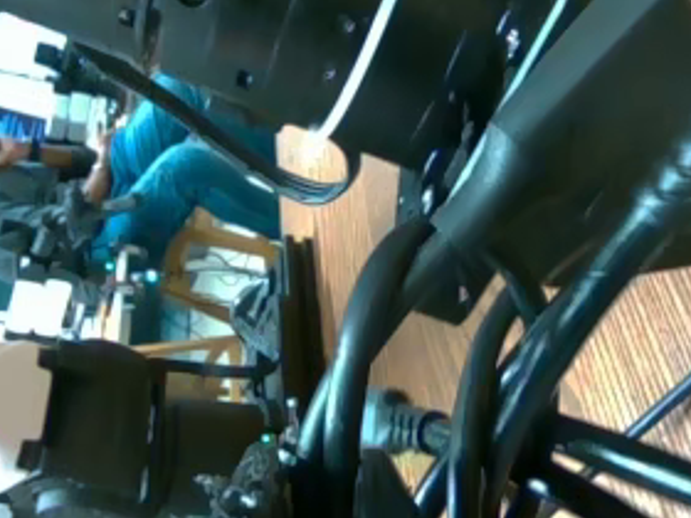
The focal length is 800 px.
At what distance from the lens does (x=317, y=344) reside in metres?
0.497

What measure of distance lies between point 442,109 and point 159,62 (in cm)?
5.2

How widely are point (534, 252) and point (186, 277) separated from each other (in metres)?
1.807

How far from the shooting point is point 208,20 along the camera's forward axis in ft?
0.441

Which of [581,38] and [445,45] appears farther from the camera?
[445,45]

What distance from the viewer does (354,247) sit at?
0.477 m

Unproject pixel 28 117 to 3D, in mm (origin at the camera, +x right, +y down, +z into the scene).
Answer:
(-950, -427, 2361)

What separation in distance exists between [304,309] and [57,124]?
2.036 metres

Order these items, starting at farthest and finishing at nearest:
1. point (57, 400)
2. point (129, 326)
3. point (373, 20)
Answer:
point (129, 326), point (57, 400), point (373, 20)

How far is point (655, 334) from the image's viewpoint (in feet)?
0.770

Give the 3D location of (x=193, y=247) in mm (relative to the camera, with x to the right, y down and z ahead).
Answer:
(-359, -30, 1901)

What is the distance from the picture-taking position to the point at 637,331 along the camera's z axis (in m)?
0.241

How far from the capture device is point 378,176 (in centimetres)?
45.8

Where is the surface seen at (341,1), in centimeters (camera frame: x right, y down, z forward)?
(-0.1, -4.3, 13.1)

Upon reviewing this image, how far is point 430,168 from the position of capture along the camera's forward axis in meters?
0.149

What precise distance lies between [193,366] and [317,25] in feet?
1.094

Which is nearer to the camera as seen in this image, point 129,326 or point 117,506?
point 117,506

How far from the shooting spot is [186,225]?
1.894 metres

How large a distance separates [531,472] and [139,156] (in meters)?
1.971

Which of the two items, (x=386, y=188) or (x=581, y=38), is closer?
(x=581, y=38)

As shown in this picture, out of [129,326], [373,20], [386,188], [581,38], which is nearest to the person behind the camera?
[581,38]

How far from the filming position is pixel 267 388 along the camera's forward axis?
1.554 ft

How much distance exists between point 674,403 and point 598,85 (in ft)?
0.491
